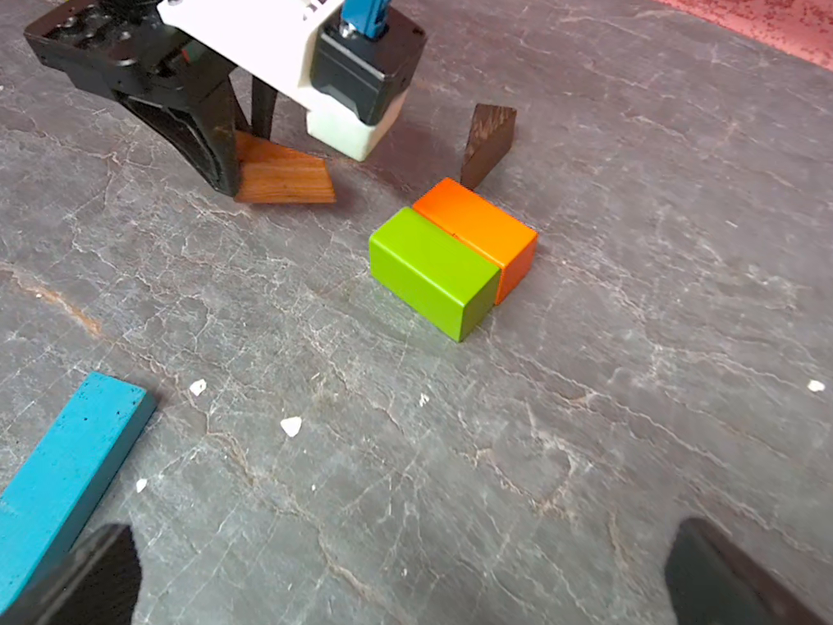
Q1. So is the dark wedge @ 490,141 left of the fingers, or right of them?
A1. Right.

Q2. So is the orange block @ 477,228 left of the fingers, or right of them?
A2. Right.

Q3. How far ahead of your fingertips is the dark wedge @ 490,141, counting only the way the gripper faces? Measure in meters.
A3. 0.260 meters.

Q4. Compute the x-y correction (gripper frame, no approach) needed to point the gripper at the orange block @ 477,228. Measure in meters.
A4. Right 0.039 meters, down 0.029 meters.

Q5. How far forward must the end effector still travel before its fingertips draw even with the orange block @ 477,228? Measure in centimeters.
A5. 19.1 centimeters.

